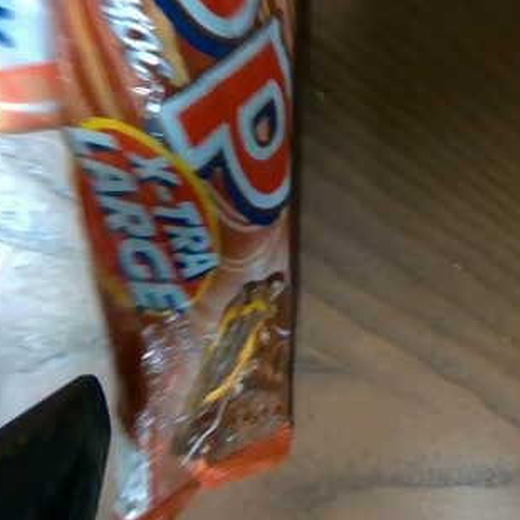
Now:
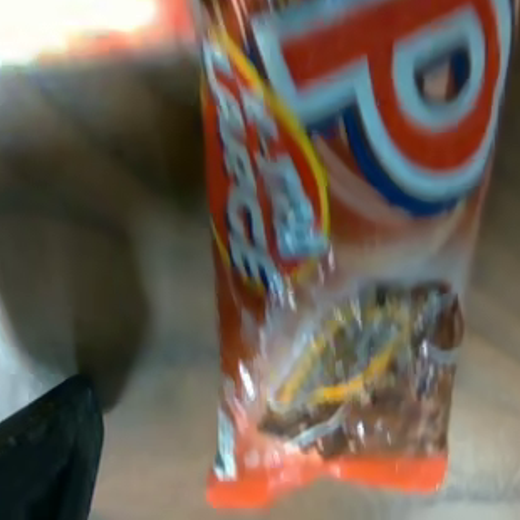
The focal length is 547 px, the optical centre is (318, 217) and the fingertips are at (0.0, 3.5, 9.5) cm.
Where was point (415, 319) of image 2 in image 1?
[268, 305]
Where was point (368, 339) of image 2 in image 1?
[243, 331]
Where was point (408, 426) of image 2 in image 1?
[267, 404]
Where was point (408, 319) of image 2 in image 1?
[265, 306]
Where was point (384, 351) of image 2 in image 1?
[250, 339]
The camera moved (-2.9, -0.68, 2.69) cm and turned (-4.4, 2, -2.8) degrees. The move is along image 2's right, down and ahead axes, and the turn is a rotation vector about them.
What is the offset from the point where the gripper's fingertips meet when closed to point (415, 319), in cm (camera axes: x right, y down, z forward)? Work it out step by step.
In image 1: (268, 305)
Lens distortion: small
Without the rotation = (268, 305) rotated by (4.4, -2, 2.8) degrees = (246, 260)
Parallax in x = 246 − 415 = -169 px
Pixels from centre = 246 − 318 = -72 px
Depth = (focal length × move right − pixels from centre × move ahead) / parallax = (547 × (-2.9) − (-72) × 2.69) / (-169) = (-1586.3 − (-193.68)) / (-169) = -1392.62 / (-169) = 8.2 cm
Right of the camera = (x − centre x) × depth / focal length = (415 − 318) × 8.2 / 547 = 1.5 cm
Down from the camera = (y − centre y) × depth / focal length = (319 − 217) × 8.2 / 547 = 1.5 cm
From the fingertips = (right, down, depth) − fingertips = (1.5, 1.5, 8.2) − (0.0, 3.5, 9.5) = (1.5, -2.0, -1.3) cm
Is that point where the fingertips would close? no
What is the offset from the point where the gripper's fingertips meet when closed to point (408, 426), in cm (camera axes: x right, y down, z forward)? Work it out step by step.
In image 1: (267, 404)
Lens distortion: small
Without the rotation = (267, 404) rotated by (4.4, -2, 2.8) degrees = (241, 356)
Parallax in x = 241 − 408 = -167 px
Pixels from centre = 241 − 318 = -77 px
Depth = (focal length × move right − pixels from centre × move ahead) / parallax = (547 × (-2.9) − (-77) × 2.69) / (-167) = (-1586.3 − (-207.13)) / (-167) = -1379.17 / (-167) = 8.3 cm
Right of the camera = (x − centre x) × depth / focal length = (408 − 318) × 8.3 / 547 = 1.4 cm
Down from the camera = (y − centre y) × depth / focal length = (426 − 217) × 8.3 / 547 = 3.2 cm
From the fingertips = (right, down, depth) − fingertips = (1.4, 3.2, 8.3) − (0.0, 3.5, 9.5) = (1.4, -0.3, -1.2) cm
Is that point where the fingertips would close? yes
